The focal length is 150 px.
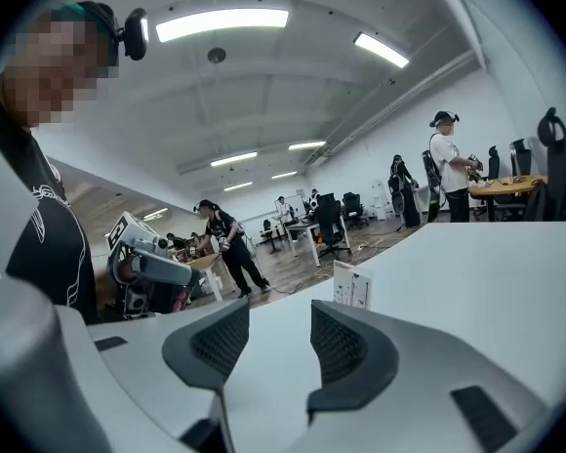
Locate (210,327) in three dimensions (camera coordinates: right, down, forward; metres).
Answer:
(-0.039, 0.053, 0.064)

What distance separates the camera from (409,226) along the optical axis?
2759mm

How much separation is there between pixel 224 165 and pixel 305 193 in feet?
11.851

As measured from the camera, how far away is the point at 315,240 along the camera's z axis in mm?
2898

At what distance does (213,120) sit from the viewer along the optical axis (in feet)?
10.237

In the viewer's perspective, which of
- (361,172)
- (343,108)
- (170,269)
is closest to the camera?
(170,269)

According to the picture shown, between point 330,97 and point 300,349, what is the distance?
5.199 meters

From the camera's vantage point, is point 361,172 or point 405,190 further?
point 361,172

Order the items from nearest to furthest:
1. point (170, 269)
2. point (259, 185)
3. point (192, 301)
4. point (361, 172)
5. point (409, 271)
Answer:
point (170, 269), point (409, 271), point (192, 301), point (361, 172), point (259, 185)

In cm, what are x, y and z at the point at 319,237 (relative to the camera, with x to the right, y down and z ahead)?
(71.0, 21.6, 279.5)

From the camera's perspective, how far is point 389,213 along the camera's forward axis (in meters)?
4.274

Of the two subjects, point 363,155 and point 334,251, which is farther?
point 363,155

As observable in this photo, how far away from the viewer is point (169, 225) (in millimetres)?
5953

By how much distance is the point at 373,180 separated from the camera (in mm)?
4486

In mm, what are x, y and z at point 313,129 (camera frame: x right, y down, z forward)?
(1121, -3586, 4823)

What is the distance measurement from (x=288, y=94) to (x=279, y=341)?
4.510 m

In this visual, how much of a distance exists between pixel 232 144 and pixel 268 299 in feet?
15.311

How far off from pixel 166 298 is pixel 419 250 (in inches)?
26.29

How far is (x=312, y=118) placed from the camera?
4208 millimetres

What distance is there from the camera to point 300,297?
39.9cm

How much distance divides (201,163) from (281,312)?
5.634 m

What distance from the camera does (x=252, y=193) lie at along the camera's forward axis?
6.339m

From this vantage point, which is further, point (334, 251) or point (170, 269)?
point (334, 251)
